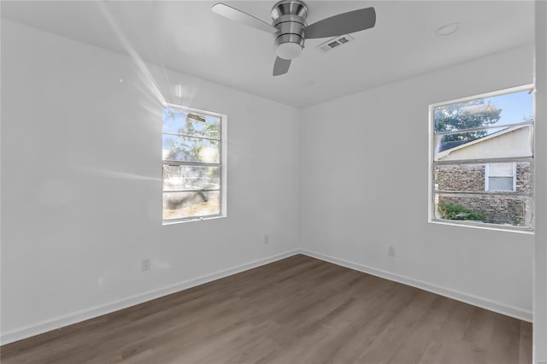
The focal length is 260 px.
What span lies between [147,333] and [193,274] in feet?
3.43

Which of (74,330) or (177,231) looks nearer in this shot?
(74,330)

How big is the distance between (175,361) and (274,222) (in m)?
2.58

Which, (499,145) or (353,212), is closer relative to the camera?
(499,145)

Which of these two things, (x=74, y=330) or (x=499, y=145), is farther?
(x=499, y=145)

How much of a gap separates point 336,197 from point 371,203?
23.5 inches

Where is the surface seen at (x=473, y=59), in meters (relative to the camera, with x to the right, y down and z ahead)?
(2.20, -1.35, 2.85)

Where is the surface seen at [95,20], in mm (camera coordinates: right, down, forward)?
(-1513, -1375, 2207)

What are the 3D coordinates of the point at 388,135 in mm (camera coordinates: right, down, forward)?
(1578, -639, 3568)

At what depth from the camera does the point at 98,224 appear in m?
2.63

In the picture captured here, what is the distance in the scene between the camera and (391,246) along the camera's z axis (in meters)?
3.54

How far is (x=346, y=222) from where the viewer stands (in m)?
4.06

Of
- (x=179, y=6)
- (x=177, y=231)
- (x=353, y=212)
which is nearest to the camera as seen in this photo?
(x=179, y=6)

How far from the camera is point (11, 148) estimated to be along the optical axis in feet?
7.22

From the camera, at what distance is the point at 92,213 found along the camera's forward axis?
102 inches

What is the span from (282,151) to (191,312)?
109 inches

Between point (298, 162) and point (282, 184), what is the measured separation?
574 millimetres

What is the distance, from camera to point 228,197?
12.2 feet

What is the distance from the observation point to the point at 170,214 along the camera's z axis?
3248mm

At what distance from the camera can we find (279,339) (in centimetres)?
223

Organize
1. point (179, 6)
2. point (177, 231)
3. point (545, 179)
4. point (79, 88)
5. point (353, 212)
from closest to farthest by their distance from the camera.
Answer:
1. point (545, 179)
2. point (179, 6)
3. point (79, 88)
4. point (177, 231)
5. point (353, 212)

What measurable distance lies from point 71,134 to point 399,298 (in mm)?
3842

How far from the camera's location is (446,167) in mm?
3168
